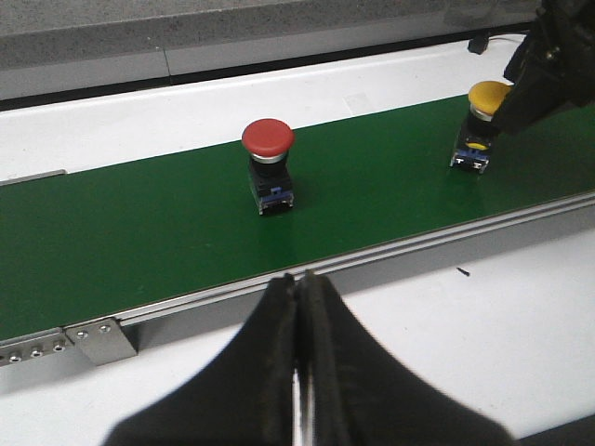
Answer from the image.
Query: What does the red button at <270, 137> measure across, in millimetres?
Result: about 37 mm
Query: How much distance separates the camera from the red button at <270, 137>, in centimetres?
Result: about 31.9 cm
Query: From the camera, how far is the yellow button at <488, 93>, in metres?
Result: about 0.362 m
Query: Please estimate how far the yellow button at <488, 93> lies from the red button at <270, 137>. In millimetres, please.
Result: about 180 mm
